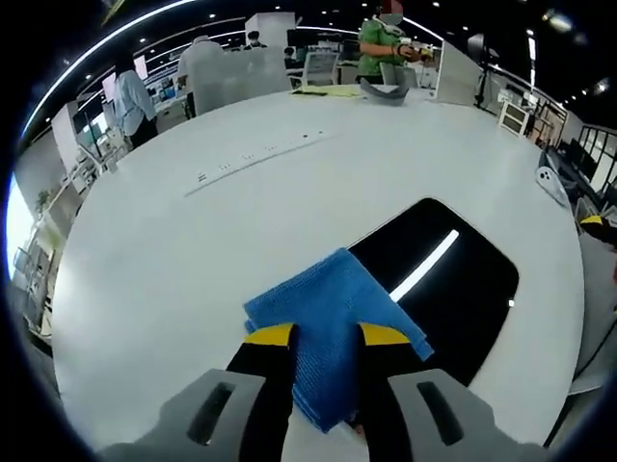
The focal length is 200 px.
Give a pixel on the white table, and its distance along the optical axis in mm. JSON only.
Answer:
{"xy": [193, 269], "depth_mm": 173}

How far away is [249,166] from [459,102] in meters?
1.316

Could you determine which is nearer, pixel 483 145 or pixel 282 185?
pixel 282 185

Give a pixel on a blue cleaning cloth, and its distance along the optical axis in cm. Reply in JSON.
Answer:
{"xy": [328, 322], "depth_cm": 12.0}

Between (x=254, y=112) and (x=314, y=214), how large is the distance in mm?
501

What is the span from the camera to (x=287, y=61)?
2.974 m

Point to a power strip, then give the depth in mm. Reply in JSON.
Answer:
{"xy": [255, 154], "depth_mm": 314}

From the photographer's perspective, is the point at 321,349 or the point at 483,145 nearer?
the point at 321,349

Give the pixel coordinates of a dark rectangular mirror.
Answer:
(453, 289)

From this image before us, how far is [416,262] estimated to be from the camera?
0.166 metres

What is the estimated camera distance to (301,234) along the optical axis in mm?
198

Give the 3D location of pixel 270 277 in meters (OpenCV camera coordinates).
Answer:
(-0.042, 0.036, 0.168)

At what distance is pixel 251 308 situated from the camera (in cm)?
12.4

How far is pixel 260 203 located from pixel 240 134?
26.9 cm

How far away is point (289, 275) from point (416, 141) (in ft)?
1.201

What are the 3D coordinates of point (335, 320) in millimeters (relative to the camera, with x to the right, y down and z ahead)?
(10, 54, 121)

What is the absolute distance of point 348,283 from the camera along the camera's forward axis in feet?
0.454

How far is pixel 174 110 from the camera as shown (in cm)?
154.4

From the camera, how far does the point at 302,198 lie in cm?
23.3

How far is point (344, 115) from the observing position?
443 mm

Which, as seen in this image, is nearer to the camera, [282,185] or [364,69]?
[282,185]
